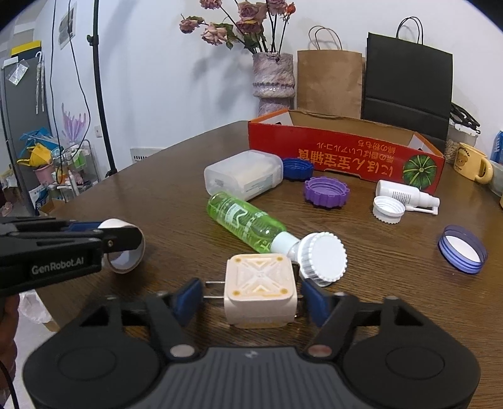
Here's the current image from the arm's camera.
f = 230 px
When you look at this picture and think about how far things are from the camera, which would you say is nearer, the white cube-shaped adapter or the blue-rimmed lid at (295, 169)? white cube-shaped adapter
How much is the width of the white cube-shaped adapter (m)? 0.042
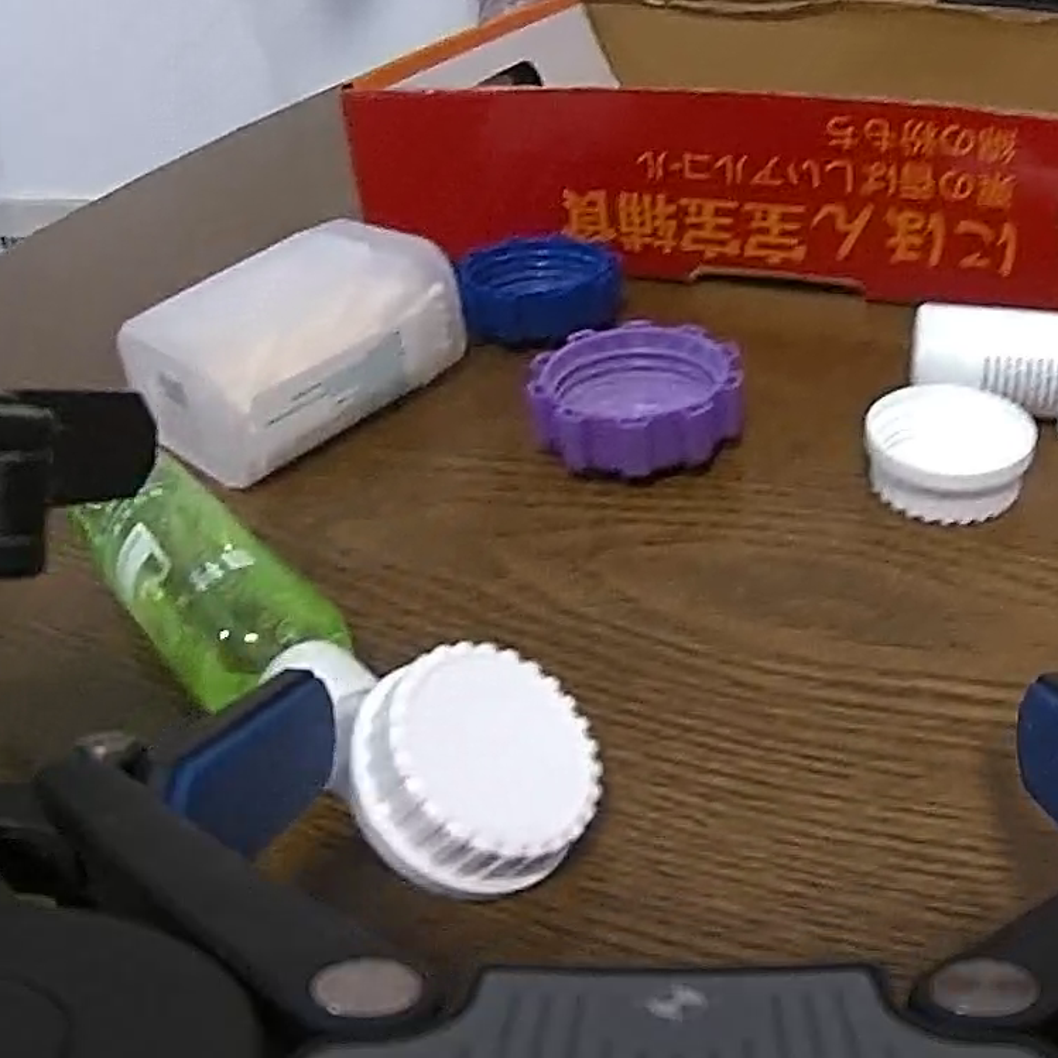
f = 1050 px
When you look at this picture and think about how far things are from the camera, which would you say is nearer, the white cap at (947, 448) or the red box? white cap
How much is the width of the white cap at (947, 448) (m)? 0.040
